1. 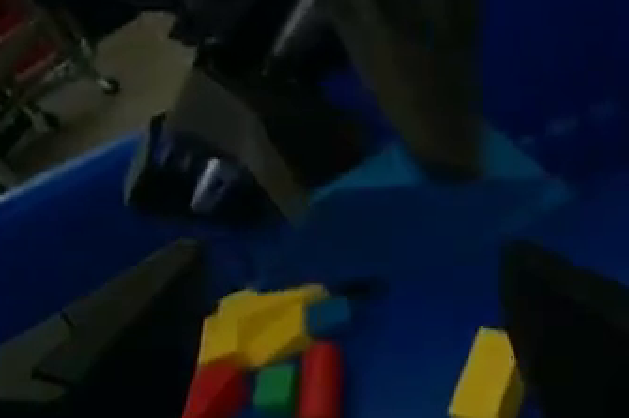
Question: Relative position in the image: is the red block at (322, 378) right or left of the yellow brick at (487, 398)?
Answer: left

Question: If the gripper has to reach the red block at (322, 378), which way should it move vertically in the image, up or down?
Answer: down

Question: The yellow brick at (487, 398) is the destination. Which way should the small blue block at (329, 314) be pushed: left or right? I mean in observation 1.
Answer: right

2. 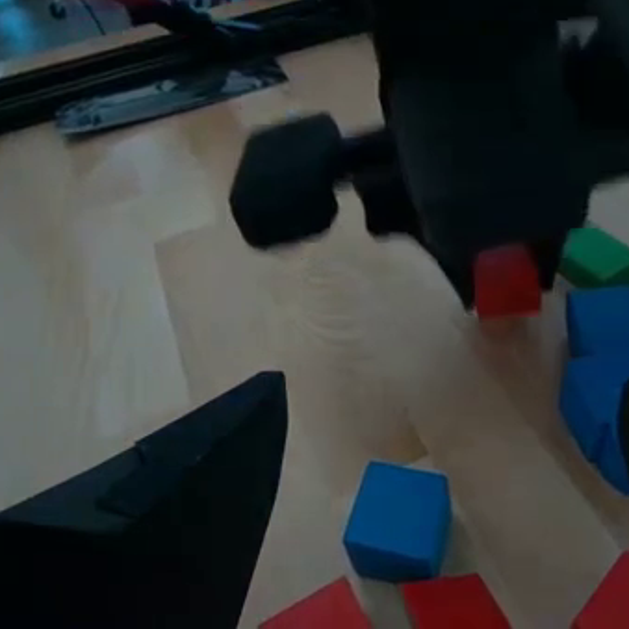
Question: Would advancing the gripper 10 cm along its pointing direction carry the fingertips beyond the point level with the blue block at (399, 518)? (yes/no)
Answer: Yes

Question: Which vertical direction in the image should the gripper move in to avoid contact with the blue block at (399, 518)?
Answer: up

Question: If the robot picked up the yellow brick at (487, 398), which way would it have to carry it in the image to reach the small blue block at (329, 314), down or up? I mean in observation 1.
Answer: up

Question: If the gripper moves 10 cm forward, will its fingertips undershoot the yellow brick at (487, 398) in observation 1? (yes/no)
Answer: Yes

